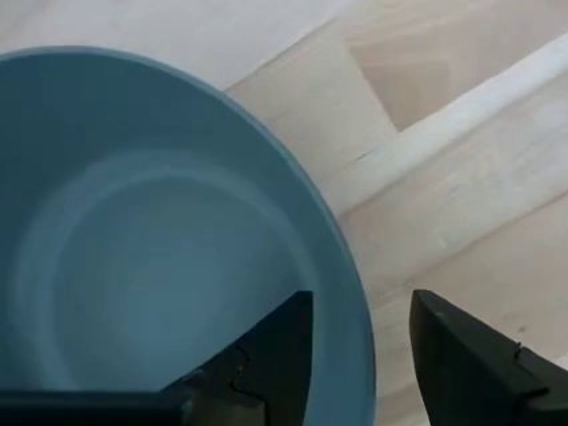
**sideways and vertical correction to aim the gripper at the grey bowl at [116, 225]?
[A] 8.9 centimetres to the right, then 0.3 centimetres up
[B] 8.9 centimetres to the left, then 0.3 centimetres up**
B

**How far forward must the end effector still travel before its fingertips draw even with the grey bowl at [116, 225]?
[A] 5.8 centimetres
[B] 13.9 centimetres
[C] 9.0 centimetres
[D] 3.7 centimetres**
A

